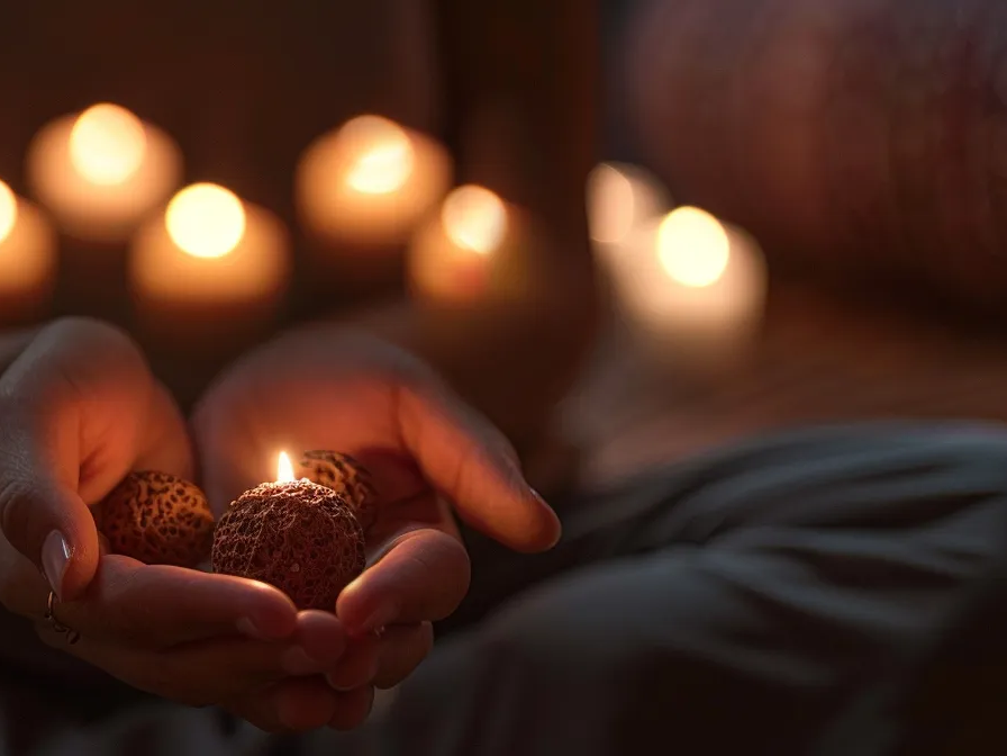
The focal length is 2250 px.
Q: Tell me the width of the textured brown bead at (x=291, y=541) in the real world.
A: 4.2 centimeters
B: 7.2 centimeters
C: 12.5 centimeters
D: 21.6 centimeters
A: A
